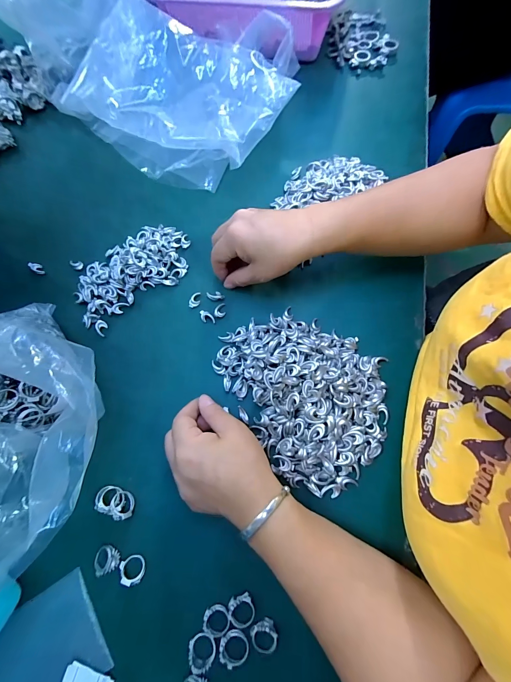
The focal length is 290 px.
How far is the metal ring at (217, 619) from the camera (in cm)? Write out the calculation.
Opposite edges: (216, 603), (216, 638)
True span: about 2.9 cm
Span in the image = 638 - 603 = 35 px
Distance from the camera = focal length * true span / span in the image = 290 * 2.9 / 35 = 24.0 cm
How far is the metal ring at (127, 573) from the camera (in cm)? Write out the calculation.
Opposite edges: (132, 554), (132, 587)
True span: about 2.9 cm
Span in the image = 587 - 554 = 33 px
Distance from the camera = focal length * true span / span in the image = 290 * 2.9 / 33 = 25.5 cm
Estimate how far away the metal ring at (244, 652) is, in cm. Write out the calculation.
Opposite edges: (231, 629), (231, 669)
True span: about 3.3 cm
Span in the image = 669 - 629 = 40 px
Distance from the camera = focal length * true span / span in the image = 290 * 3.3 / 40 = 23.9 cm
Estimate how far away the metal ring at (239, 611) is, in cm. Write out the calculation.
Opposite edges: (245, 592), (245, 628)
True span: about 3.1 cm
Span in the image = 628 - 592 = 36 px
Distance from the camera = focal length * true span / span in the image = 290 * 3.1 / 36 = 25.0 cm
